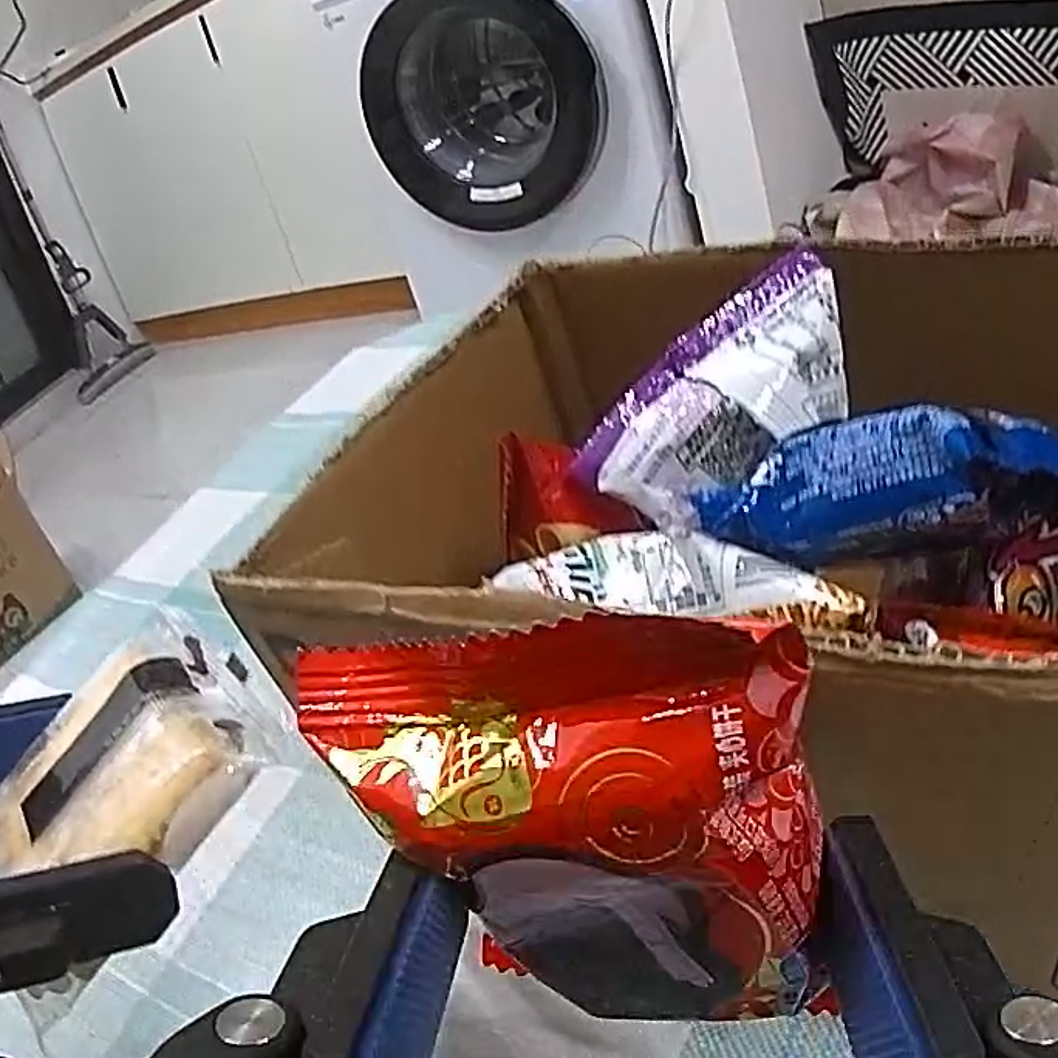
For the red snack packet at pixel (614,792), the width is 0.051 m.
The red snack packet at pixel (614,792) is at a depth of 0.097 m.
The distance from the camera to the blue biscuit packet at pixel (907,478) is 0.174 m.
